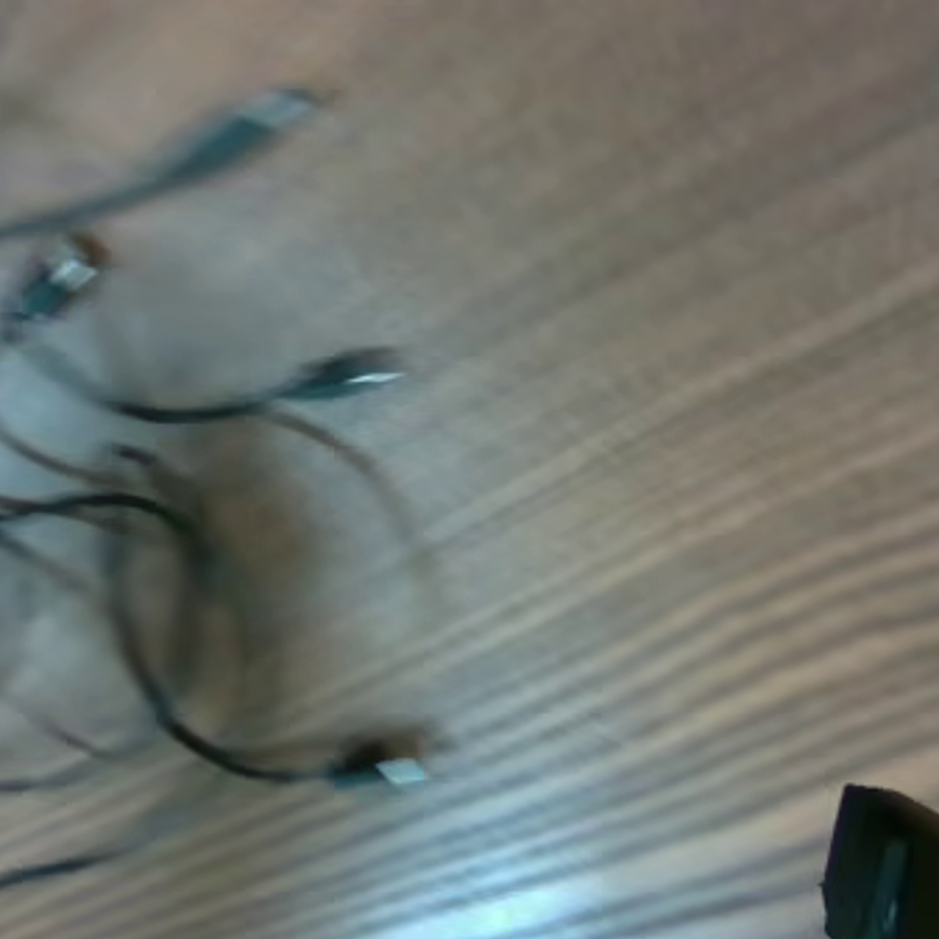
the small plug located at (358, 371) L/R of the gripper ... Left.
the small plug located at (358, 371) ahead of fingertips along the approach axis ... 0.17 m.
